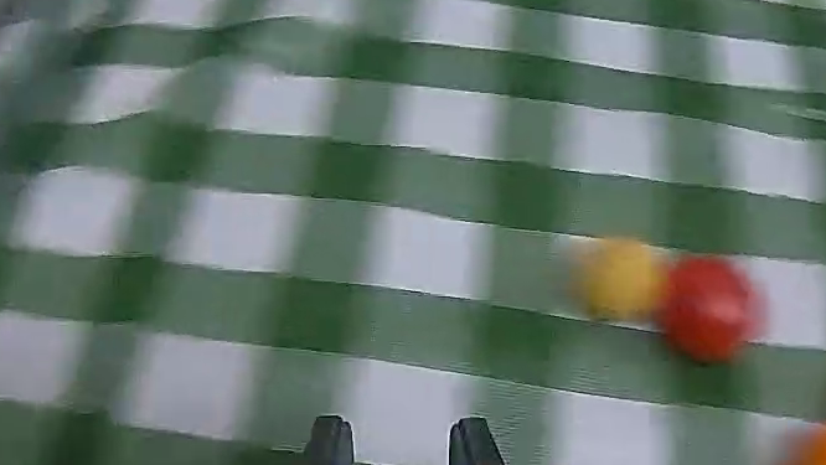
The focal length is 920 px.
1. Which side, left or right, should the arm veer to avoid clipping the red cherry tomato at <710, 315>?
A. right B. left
B
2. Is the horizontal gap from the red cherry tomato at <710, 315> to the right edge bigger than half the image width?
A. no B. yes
A
